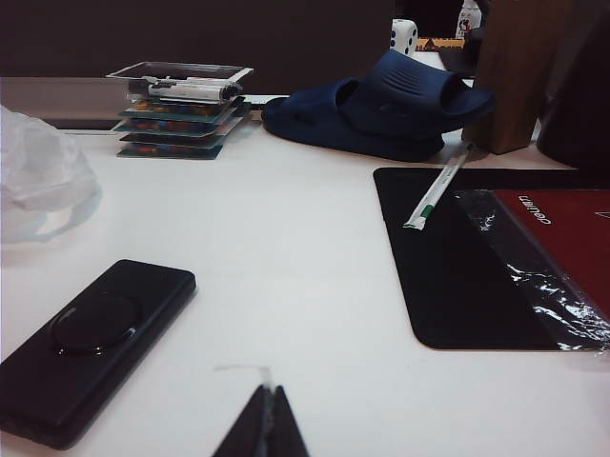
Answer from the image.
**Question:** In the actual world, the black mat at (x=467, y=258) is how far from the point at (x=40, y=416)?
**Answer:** 0.319 meters

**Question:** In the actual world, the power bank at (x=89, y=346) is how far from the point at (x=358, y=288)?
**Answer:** 0.191 meters

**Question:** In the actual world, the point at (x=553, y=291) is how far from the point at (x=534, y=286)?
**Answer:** 0.013 meters

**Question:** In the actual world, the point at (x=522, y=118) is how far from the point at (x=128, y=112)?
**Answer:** 0.520 meters

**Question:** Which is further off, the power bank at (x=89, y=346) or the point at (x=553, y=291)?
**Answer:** the point at (x=553, y=291)

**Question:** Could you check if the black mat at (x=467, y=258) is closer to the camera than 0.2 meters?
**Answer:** no

